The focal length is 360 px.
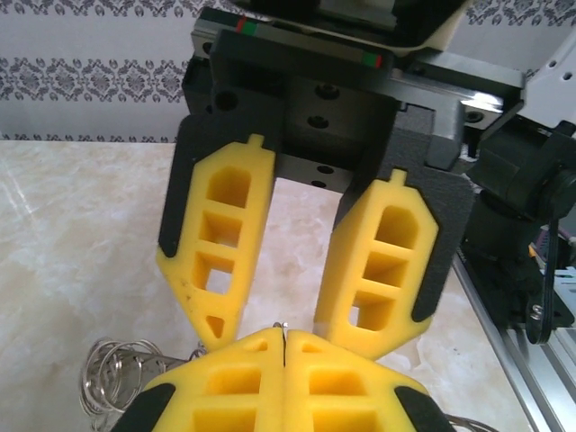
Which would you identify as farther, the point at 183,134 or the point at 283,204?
the point at 283,204

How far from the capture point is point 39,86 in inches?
23.60

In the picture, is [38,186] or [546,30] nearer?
[38,186]

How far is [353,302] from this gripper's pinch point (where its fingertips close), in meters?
0.024

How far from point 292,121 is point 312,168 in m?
0.027

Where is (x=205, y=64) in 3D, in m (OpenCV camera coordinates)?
(-0.026, -0.052, 0.118)

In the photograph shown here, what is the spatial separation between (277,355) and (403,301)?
0.126ft

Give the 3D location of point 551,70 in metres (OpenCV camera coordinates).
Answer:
(0.213, -0.117, 0.277)

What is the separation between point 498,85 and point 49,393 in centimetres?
33.3

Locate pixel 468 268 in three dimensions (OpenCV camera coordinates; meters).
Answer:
(0.193, 0.052, 0.365)

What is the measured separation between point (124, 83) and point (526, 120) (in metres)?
0.578

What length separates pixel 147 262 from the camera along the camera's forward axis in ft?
1.209

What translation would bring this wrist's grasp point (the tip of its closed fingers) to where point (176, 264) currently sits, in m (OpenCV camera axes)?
(-0.029, -0.022, 0.000)

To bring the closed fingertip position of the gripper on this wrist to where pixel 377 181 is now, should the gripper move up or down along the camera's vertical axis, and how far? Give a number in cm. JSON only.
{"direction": "up", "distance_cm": 4.4}

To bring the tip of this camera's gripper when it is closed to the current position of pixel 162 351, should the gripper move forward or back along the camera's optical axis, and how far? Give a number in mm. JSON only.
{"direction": "forward", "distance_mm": 198}

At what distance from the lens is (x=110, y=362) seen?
258 millimetres

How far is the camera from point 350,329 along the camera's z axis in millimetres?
94

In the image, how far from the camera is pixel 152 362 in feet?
0.863

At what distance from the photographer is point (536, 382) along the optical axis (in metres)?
0.276

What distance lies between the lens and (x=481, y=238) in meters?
0.358

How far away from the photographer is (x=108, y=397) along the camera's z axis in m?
0.247

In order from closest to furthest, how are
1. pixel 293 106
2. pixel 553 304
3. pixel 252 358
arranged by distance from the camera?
pixel 252 358 < pixel 293 106 < pixel 553 304

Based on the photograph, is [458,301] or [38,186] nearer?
[458,301]

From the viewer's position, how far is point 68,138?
0.658 meters

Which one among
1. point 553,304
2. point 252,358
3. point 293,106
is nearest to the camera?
point 252,358

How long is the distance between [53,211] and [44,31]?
0.318m

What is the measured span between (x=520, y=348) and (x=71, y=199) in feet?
1.695
